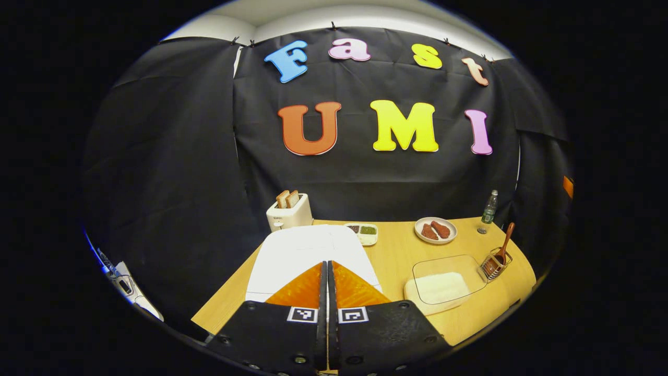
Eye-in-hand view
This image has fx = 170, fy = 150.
Q: Seen from the camera, which is farther off, the spot at (232, 152) or the spot at (394, 246)?
A: the spot at (232, 152)
Q: does the spot at (253, 160) exceed 56 centimetres in distance from the camera
A: yes
Q: Work out how far the spot at (473, 148) is from the camera's viewpoint.
A: 65.4 centimetres
Q: Give me the depth of the spot at (311, 177).
A: 84.6 centimetres
Q: Let me know the depth of the spot at (333, 92).
A: 69.6 centimetres
